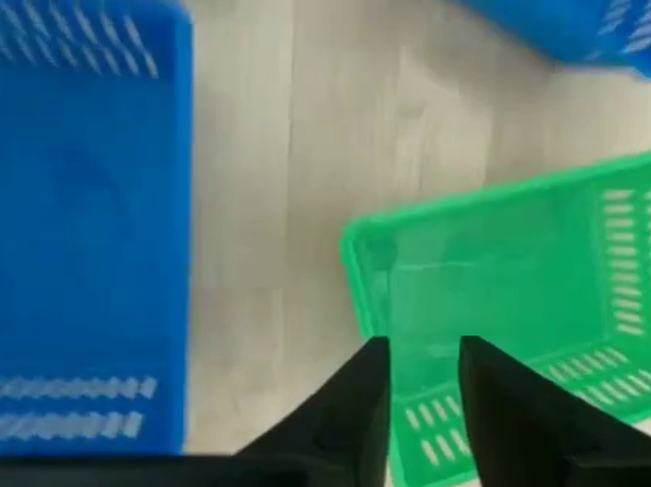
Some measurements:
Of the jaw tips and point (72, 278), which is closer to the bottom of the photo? The jaw tips.
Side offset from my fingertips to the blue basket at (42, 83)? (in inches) 5.4 inches to the left.
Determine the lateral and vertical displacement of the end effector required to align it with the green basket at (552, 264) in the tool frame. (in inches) 3.0 inches to the right, 1.0 inches down.
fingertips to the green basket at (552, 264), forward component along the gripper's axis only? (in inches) ~5.1 inches.
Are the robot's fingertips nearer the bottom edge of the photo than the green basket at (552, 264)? Yes.
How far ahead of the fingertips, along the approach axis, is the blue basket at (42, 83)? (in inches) ~3.8 inches.
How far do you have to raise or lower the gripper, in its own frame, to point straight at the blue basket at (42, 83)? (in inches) 2.3 inches up.
